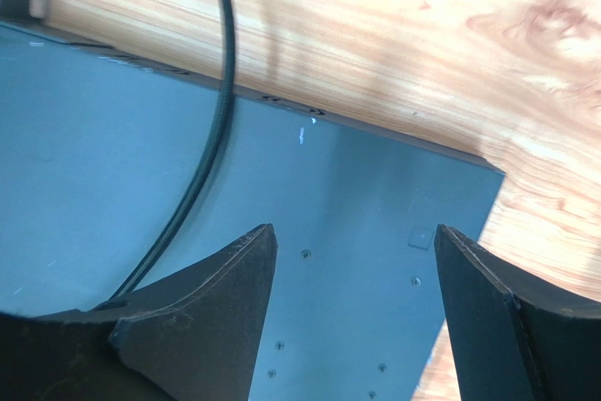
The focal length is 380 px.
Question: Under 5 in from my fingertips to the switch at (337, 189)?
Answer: yes

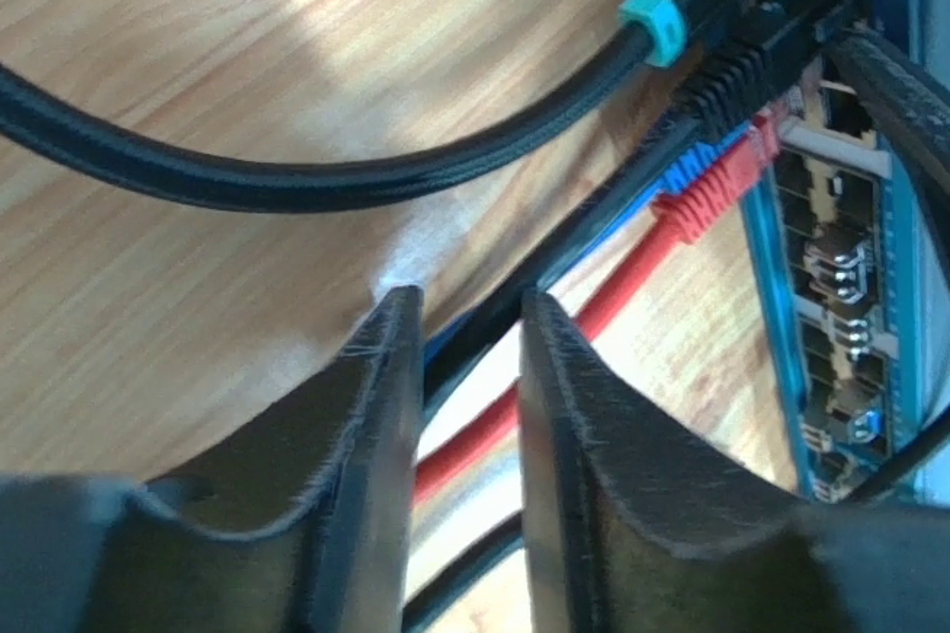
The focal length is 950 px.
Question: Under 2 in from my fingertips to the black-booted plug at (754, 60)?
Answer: no

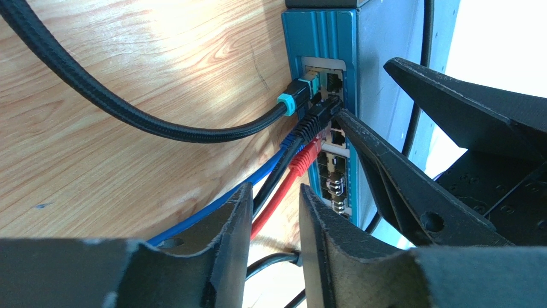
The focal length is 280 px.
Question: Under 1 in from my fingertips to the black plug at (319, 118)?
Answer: no

